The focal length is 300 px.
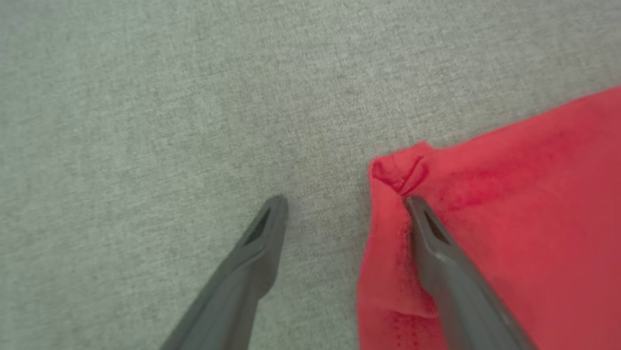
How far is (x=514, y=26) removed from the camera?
0.119 m

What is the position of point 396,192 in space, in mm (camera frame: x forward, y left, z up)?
(106, -32, -6)

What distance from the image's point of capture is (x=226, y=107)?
11.9 centimetres

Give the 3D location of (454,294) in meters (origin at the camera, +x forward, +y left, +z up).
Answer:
(0.067, -0.035, -0.029)

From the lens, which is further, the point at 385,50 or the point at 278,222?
the point at 385,50

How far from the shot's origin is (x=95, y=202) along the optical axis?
0.374 ft

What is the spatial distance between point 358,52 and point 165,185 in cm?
9.0

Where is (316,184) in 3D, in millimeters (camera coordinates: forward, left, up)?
(108, -3, -3)

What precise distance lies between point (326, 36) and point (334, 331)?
11.2cm

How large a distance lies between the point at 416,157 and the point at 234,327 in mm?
82

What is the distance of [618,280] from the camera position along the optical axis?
0.092m

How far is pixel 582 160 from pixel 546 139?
17mm

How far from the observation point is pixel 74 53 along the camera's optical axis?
13.3cm

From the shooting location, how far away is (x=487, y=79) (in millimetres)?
113

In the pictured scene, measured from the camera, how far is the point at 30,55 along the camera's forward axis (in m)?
0.136

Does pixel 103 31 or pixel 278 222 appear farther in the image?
pixel 103 31

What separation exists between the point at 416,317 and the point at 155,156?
0.361 feet

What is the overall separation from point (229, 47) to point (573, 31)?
14.4 cm

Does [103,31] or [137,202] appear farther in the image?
[103,31]

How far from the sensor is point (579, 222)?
98 mm

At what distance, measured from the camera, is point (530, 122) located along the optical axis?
10.8 centimetres
